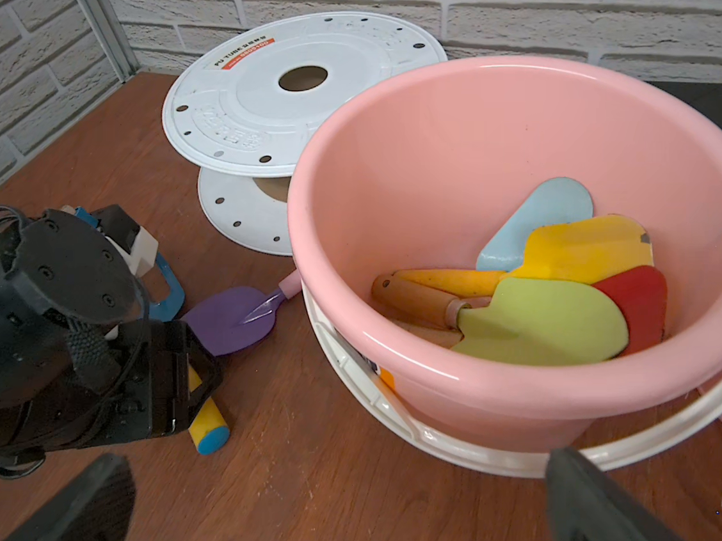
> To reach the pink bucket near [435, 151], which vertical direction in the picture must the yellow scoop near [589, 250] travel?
up
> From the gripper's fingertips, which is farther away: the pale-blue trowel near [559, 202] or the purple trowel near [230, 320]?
the purple trowel
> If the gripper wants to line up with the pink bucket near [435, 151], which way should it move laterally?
right
